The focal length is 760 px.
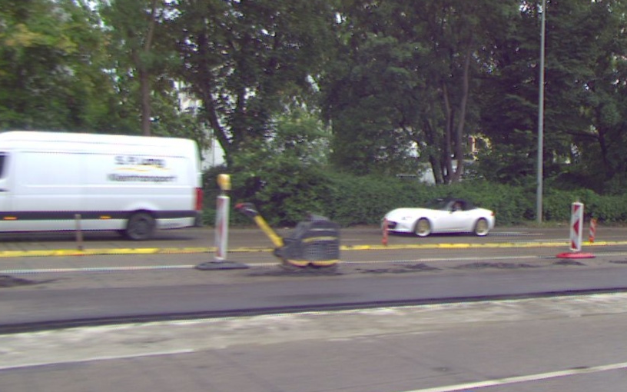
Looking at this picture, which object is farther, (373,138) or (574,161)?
(574,161)

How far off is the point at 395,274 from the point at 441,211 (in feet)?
39.6

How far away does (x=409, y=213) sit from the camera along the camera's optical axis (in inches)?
937

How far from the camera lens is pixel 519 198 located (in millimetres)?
29609

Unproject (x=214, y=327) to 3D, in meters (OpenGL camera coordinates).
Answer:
(-1.04, -1.37, -8.28)

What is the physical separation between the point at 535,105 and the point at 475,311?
72.4 feet

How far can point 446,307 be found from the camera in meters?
9.59

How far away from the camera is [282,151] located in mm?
25082

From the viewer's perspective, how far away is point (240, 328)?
8427 millimetres

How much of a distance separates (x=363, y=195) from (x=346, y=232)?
502 cm

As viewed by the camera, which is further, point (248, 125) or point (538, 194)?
point (538, 194)

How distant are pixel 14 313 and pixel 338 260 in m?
6.95

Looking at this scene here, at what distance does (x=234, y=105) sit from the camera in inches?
1048

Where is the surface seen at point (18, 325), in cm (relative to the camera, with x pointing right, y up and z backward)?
(-304, -130, -820)

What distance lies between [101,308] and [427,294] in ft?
14.1

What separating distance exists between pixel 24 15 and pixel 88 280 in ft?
48.8

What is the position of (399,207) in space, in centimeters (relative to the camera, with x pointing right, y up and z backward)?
(282, -38, -2444)

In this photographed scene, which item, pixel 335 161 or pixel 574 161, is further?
pixel 574 161

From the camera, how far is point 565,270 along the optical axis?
42.8 feet

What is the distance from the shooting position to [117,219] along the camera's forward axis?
1939 centimetres

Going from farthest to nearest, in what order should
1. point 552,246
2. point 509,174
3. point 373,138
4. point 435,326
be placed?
1. point 509,174
2. point 373,138
3. point 552,246
4. point 435,326

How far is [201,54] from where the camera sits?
29012 millimetres

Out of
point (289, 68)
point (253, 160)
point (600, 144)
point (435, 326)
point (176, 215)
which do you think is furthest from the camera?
point (600, 144)
